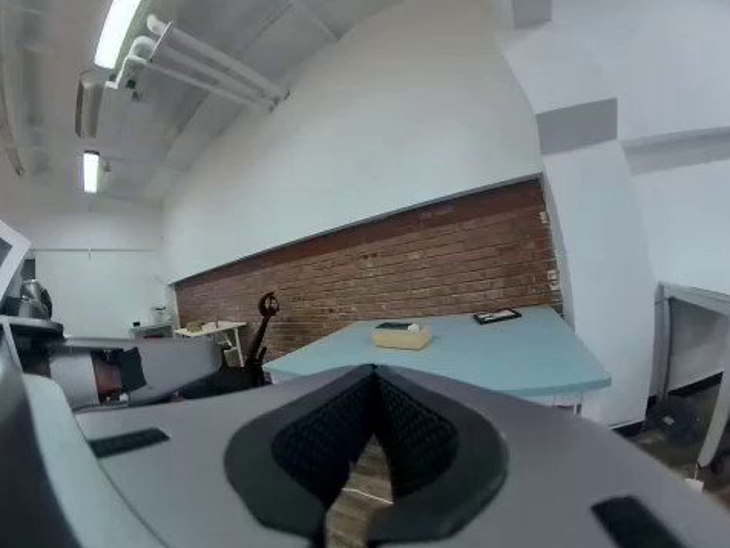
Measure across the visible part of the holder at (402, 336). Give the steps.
Real size ≈ 25.5 cm
Edge pixels: (371, 336), (430, 336)
Size in the image = 430 − 371 = 59 px
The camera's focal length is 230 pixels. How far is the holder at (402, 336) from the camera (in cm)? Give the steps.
Distance = focal length × real size / size in the image = 230 × 25.5 / 59 = 99.4 cm
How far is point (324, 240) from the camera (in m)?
1.786
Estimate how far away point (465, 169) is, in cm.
116.7
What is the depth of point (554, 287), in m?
1.082
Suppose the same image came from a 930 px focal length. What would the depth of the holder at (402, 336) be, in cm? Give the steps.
Distance = focal length × real size / size in the image = 930 × 25.5 / 59 = 401.9 cm
